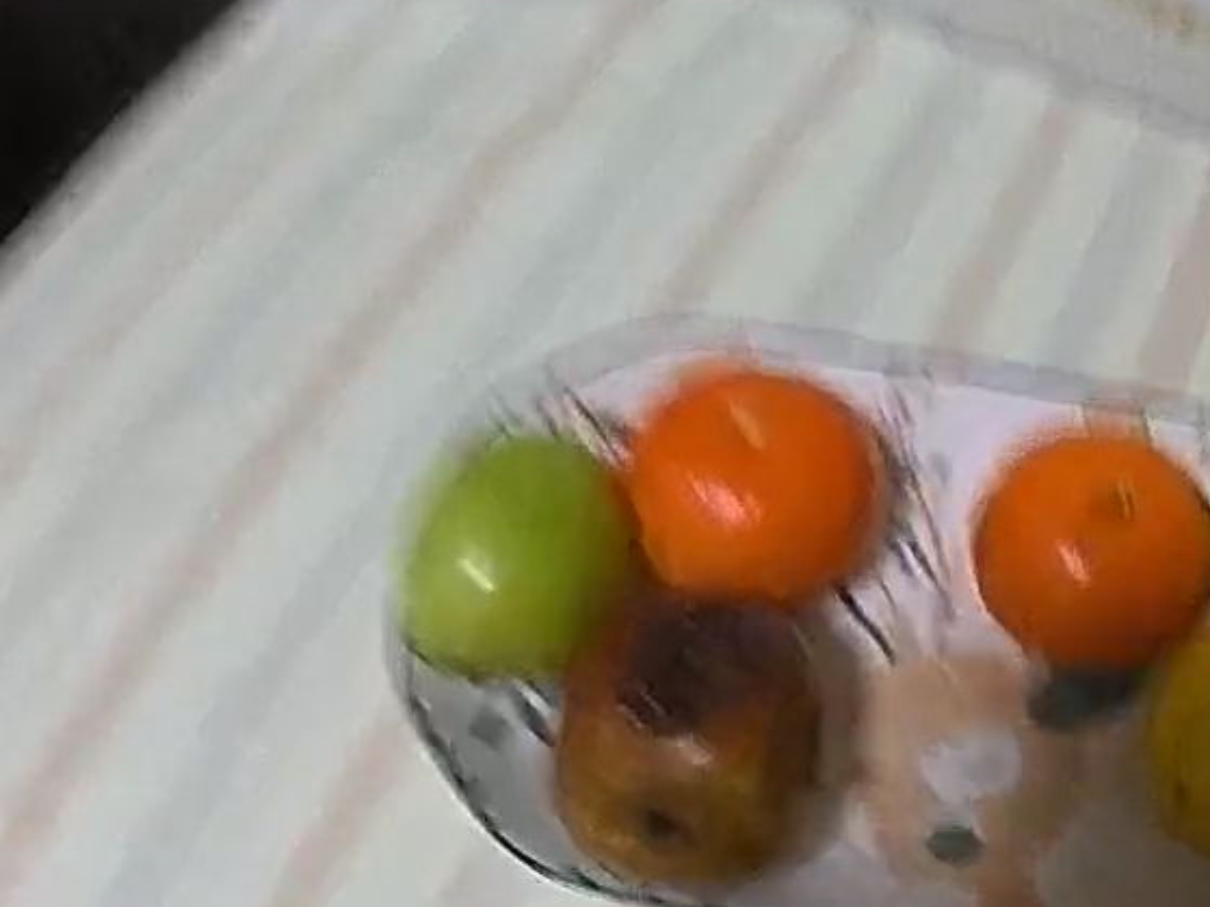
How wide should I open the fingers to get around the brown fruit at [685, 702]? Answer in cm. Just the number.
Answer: 5.4
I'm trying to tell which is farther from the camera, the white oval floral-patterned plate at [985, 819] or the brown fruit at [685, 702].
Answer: white oval floral-patterned plate
